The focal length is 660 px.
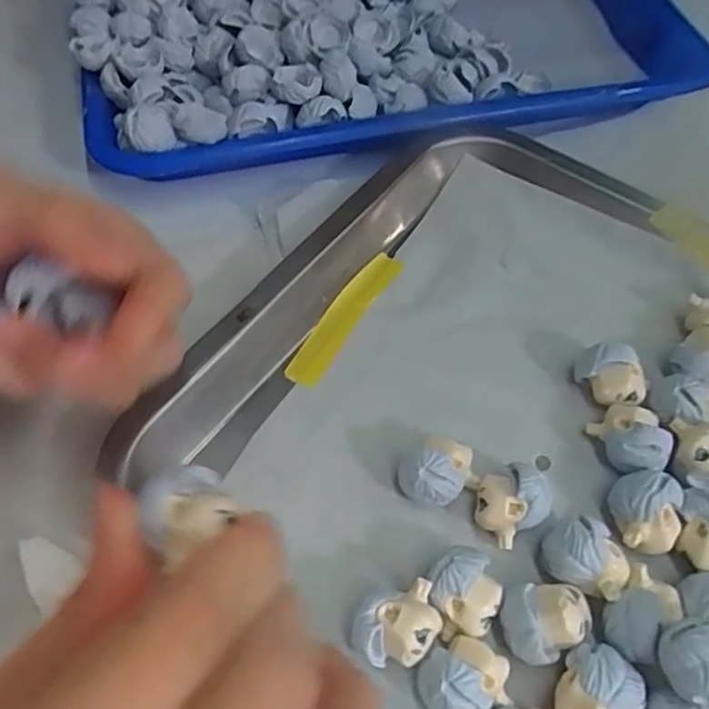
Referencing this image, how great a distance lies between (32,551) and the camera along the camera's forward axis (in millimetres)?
223

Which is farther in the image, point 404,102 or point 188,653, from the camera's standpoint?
point 404,102

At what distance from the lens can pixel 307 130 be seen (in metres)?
0.319

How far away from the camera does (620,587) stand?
21.8 centimetres

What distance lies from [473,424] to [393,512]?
0.051 m

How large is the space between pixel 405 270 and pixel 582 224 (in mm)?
91

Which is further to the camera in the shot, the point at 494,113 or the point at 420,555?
the point at 494,113

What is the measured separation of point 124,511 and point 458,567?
0.111m

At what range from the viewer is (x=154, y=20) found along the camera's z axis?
0.337m

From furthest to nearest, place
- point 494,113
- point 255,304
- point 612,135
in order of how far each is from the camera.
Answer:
1. point 612,135
2. point 494,113
3. point 255,304

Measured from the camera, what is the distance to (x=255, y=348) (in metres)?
0.269

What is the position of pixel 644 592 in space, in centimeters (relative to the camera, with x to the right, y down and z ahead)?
(9.5, 7.8, 21.6)

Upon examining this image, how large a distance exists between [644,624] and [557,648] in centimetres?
2.8

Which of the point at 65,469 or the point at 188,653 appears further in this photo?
the point at 65,469

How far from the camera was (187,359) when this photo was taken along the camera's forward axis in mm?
248

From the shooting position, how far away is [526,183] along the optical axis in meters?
0.326

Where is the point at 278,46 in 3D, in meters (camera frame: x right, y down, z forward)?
(-0.038, -0.154, 0.331)

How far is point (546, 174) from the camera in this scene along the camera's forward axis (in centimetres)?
32.6

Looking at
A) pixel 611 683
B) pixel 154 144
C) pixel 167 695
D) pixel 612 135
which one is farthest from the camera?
pixel 612 135

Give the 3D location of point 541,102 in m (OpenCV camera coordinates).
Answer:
(0.098, -0.132, 0.346)

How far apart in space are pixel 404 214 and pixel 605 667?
205 mm

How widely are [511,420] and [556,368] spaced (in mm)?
34

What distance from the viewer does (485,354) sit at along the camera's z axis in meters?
0.287
